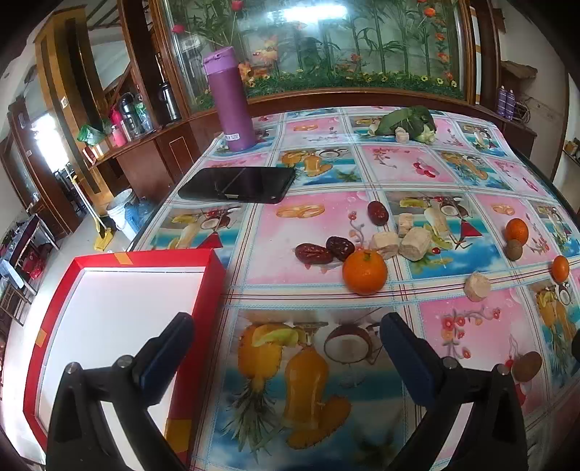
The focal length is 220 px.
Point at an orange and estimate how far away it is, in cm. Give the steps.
Position in the image: (363, 269)
Edges: (348, 288), (380, 256)
Size in pixels = √((380 − 348)² + (288 − 256)²) = 45 px
Real size ≈ 3.3 cm
Distance from the camera = focal length × real size / size in pixels = 220 × 3.3 / 45 = 16.1 cm
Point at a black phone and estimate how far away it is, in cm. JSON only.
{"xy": [232, 183], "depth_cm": 29.2}
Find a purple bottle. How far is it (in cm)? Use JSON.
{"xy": [222, 72], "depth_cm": 29.1}
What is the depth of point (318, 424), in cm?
10.6
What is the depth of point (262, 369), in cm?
13.8
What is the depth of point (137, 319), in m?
0.16
